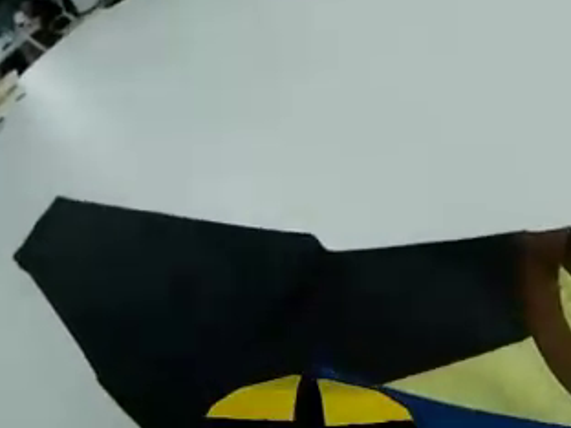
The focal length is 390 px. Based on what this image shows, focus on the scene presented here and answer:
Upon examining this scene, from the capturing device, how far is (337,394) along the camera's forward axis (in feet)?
0.311

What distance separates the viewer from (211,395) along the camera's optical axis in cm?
18.2

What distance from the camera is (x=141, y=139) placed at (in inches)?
14.70

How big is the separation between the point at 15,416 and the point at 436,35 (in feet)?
1.572

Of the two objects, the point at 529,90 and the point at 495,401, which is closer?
the point at 495,401

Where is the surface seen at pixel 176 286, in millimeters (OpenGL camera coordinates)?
(-69, -46, -237)

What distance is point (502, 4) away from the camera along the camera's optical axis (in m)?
0.299

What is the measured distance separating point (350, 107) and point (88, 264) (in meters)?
0.242

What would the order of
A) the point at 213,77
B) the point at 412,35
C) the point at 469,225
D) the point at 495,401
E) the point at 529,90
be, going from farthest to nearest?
1. the point at 213,77
2. the point at 412,35
3. the point at 529,90
4. the point at 469,225
5. the point at 495,401

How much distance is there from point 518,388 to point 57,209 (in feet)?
1.380

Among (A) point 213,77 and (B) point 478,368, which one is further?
(A) point 213,77

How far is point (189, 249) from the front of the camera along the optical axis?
0.252m

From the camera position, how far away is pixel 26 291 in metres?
0.306

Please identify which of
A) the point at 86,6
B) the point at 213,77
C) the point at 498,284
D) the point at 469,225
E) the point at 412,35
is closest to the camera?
the point at 498,284

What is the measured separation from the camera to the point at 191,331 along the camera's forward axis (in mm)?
212

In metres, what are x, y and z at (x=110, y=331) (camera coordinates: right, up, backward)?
(-0.119, -0.079, -0.236)

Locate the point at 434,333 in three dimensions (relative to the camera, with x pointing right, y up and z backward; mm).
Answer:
(66, -54, -158)

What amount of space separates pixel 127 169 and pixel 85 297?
13.6 cm

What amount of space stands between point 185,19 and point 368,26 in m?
0.381

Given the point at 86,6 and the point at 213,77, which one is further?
the point at 86,6

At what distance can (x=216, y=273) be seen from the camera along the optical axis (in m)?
0.230

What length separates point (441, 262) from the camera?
0.176 m

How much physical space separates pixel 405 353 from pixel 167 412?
130 mm
